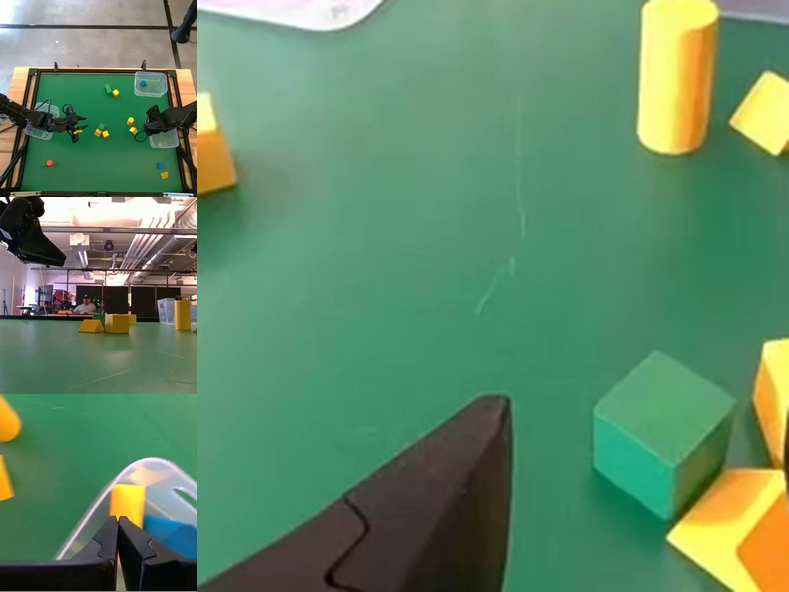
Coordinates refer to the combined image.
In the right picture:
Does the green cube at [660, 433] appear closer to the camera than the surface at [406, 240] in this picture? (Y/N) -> Y
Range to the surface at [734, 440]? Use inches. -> About 9.9 inches
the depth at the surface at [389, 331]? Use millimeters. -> About 301 millimeters
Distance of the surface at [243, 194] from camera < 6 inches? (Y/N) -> N
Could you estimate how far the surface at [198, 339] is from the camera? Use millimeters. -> About 309 millimeters
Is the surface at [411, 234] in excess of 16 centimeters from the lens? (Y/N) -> Y
